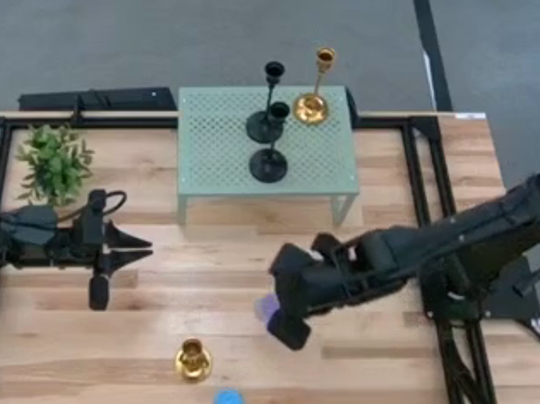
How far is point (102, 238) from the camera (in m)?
0.84
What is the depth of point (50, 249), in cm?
80.7
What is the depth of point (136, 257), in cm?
83.4
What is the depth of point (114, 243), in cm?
85.7
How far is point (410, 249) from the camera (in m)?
0.67
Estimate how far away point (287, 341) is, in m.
0.80
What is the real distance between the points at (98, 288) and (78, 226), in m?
0.10
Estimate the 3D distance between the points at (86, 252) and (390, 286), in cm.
41.0
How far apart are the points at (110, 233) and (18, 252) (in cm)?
13.7
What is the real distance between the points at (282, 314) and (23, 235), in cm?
38.3
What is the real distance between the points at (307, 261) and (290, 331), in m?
0.10
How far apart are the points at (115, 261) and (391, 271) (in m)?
0.39
